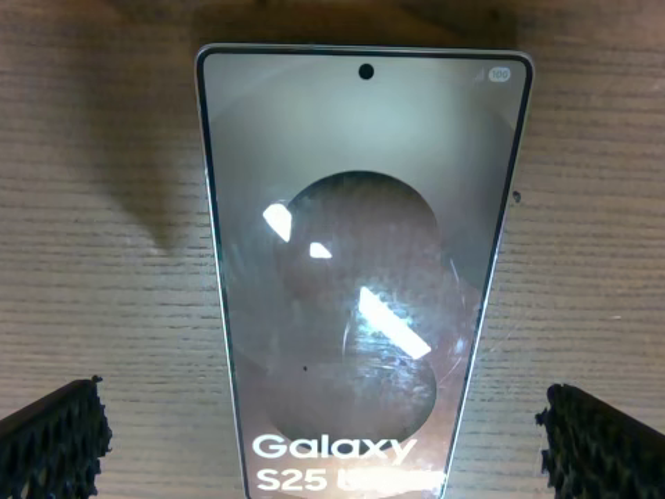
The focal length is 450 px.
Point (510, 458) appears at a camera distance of 7 in.
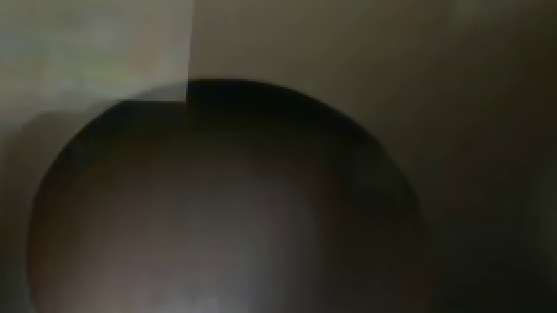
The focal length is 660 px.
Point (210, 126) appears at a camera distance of 3 in.
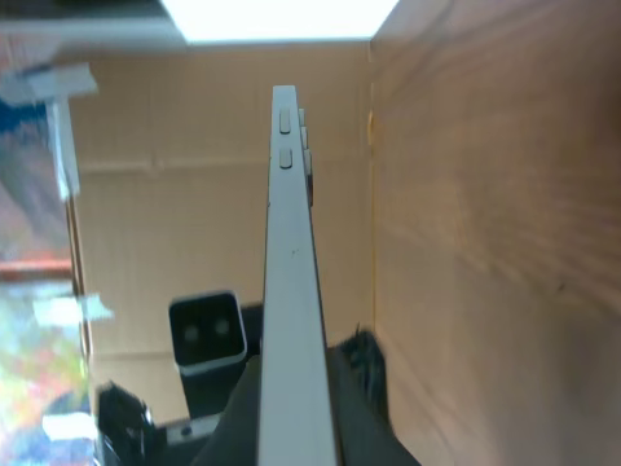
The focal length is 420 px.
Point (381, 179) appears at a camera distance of 30 in.
